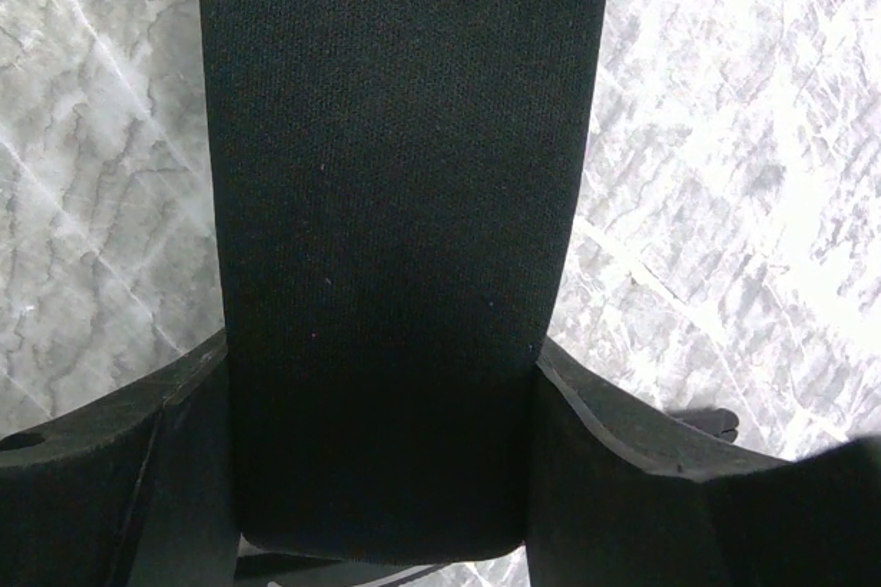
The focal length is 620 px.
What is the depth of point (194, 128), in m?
0.143
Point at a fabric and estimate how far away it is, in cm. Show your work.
Position in the image: (404, 29)
Opposite edges: (218, 239), (567, 239)
Size in the image = 567 - 218 = 349 px
Real size ≈ 6.1 cm
Distance = focal length × real size / size in the image = 620 × 6.1 / 349 = 10.8 cm
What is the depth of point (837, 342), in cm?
23.4
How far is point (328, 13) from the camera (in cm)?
9.7
